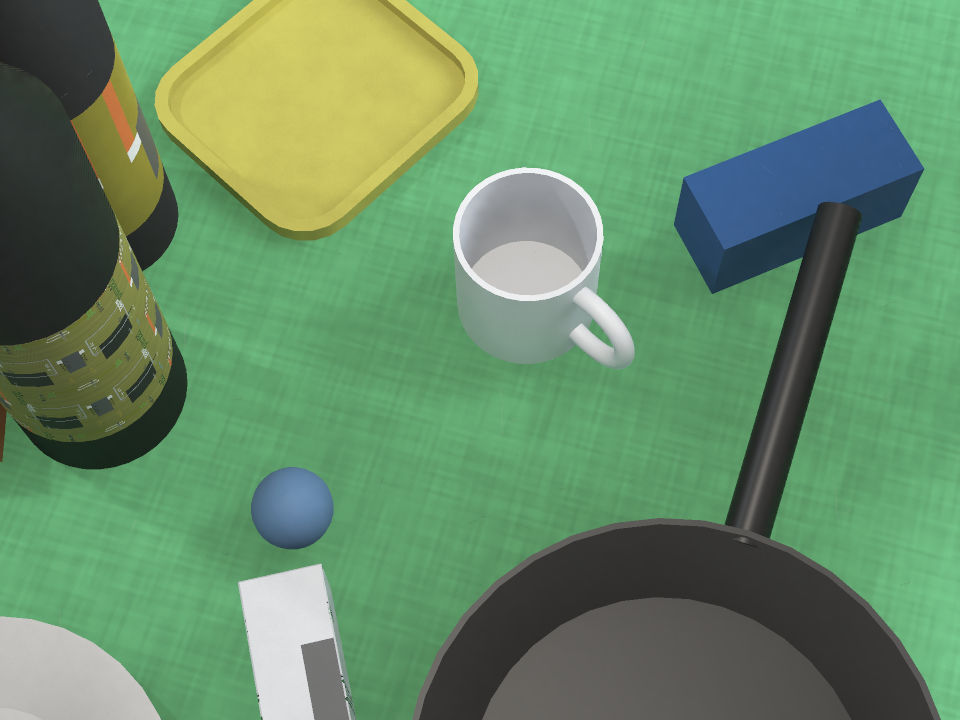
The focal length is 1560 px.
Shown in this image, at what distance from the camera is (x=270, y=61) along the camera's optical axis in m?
0.88

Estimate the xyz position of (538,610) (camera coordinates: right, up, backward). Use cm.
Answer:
(2.8, -11.8, -73.7)

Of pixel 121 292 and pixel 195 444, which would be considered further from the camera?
pixel 195 444

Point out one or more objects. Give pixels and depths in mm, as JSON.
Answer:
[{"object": "ball", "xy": [292, 508], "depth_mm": 739}, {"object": "block", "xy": [786, 190], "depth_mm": 789}]

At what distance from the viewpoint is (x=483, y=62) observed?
88.2 centimetres

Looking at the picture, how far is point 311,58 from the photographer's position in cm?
88.1

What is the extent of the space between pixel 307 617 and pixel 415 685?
0.227ft

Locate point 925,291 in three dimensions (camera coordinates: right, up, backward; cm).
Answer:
(23.4, 3.6, -82.1)

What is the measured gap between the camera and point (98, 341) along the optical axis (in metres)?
0.68

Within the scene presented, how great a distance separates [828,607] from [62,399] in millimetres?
362

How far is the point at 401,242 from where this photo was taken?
2.747ft

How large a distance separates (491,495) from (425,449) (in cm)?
4.1

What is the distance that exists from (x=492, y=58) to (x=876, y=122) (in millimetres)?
217

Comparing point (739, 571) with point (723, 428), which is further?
point (723, 428)

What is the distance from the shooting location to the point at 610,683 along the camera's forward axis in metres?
0.74

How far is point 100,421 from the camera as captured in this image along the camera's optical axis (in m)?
0.74

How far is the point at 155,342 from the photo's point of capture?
0.73 meters

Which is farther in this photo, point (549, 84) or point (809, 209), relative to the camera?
point (549, 84)
